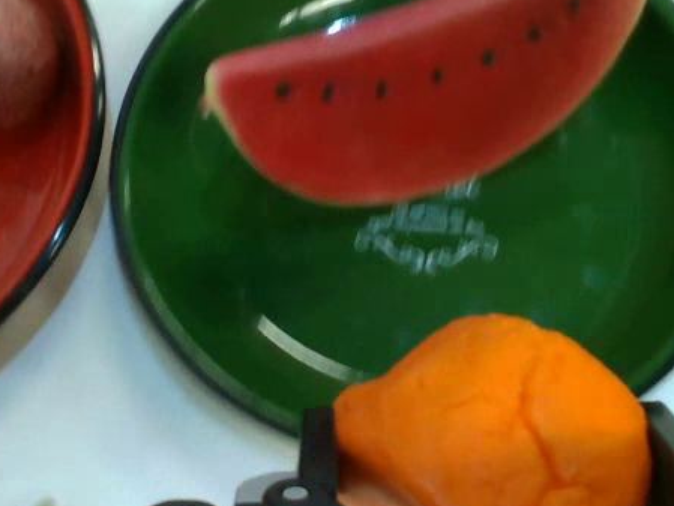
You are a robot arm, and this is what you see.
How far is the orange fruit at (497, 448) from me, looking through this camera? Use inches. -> 6.1 inches.
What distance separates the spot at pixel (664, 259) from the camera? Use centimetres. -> 33.9 centimetres.
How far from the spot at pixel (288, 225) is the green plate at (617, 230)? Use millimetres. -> 125 millimetres.
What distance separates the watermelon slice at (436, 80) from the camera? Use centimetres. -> 30.2 centimetres.
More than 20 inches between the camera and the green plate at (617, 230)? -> No.
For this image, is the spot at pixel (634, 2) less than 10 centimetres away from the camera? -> No.
